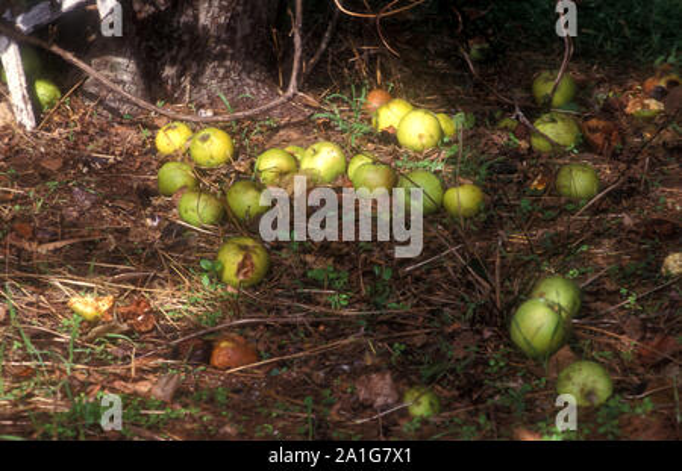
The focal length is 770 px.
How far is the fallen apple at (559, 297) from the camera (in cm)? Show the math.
Endpoints: (536, 284), (579, 308)
Physical size ~ 17.8 cm
Size in the image = sqrt((579 - 536)**2 + (308 - 284)**2) = 49 px
Distance from the camera = focal length * physical size / size in the image = 770 * 17.8 / 49 = 279.7 cm
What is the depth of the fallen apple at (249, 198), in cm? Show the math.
Endpoints: (238, 181), (252, 219)
Physical size ~ 19.4 cm
Size in the image = sqrt((252 - 238)**2 + (219 - 181)**2) = 40 px
Distance from the camera = focal length * physical size / size in the image = 770 * 19.4 / 40 = 373.4 cm
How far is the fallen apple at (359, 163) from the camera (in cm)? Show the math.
Endpoints: (347, 176), (372, 156)
Physical size ~ 16.5 cm
Size in the image = sqrt((372 - 347)**2 + (176 - 156)**2) = 32 px
Distance from the camera = focal length * physical size / size in the image = 770 * 16.5 / 32 = 397.0 cm
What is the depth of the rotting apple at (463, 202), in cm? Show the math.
Endpoints: (442, 200), (483, 200)
Physical size ~ 19.3 cm
Size in the image = 483 - 442 = 41 px
Distance from the camera = focal length * physical size / size in the image = 770 * 19.3 / 41 = 362.5 cm
